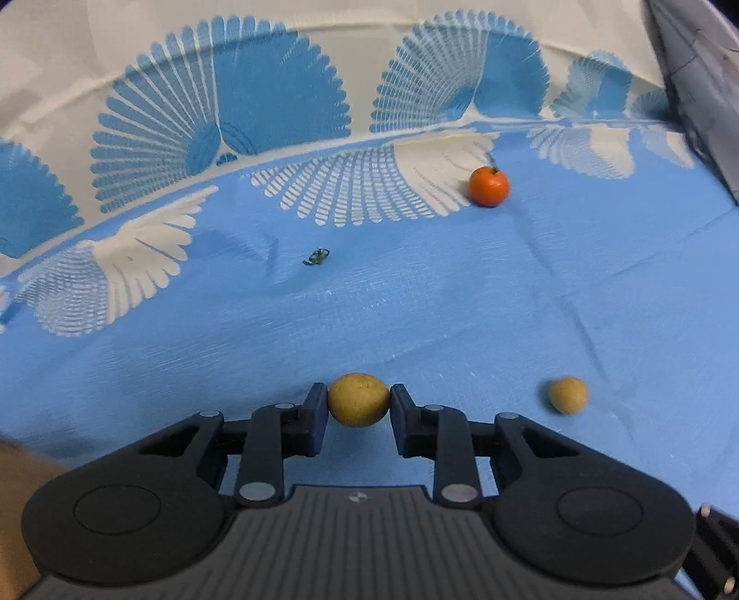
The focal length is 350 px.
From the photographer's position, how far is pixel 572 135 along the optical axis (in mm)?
363

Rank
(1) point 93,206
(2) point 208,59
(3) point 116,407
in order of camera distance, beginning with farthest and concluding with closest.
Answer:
(1) point 93,206
(2) point 208,59
(3) point 116,407

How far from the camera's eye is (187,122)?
0.832ft

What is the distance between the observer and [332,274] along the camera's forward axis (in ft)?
0.80

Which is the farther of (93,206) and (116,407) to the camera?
(93,206)

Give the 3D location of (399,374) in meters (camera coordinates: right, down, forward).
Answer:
(0.023, 0.039, 0.206)

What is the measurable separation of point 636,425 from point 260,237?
319 millimetres

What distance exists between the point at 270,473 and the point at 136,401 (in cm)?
18.9

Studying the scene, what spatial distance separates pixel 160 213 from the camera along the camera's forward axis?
0.899ft

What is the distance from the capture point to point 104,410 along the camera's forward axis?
0.625 feet

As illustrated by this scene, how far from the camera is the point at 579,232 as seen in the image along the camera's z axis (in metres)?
0.27

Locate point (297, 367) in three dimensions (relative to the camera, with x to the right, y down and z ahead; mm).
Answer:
(-40, 36, 209)

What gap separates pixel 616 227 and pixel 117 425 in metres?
0.47

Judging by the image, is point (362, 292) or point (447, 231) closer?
point (362, 292)

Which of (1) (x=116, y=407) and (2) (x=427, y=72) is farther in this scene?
(2) (x=427, y=72)

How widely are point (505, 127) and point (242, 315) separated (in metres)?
0.37

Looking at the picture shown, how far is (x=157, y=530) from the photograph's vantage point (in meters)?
0.04

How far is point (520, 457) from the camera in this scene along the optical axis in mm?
69

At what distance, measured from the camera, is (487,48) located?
0.30 m

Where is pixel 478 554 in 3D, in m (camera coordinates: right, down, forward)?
(0.018, 0.038, 0.042)

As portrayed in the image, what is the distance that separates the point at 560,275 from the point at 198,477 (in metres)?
0.27

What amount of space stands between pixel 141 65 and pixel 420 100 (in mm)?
291

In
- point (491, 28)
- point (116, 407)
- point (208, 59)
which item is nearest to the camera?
point (116, 407)
